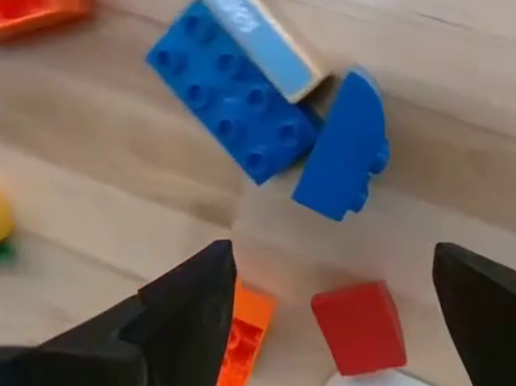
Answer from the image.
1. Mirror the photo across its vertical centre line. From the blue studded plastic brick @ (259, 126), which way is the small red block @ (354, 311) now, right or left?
left
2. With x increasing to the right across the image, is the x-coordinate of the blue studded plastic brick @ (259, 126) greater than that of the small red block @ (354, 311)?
no
